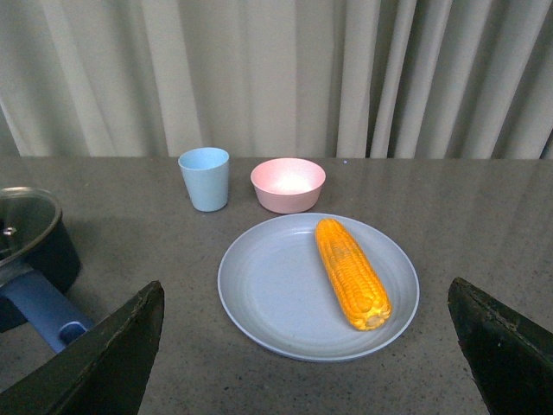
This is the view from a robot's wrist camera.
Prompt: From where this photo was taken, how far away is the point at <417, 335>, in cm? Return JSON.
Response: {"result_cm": 35.5}

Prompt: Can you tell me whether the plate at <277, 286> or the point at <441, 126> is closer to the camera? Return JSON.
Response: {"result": "plate at <277, 286>"}

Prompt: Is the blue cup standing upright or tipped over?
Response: The blue cup is standing upright.

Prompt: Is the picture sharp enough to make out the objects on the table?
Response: Yes, the picture is clear enough that the objects on the table are easy to make out.

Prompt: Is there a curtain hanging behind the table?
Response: Yes, a pale one.

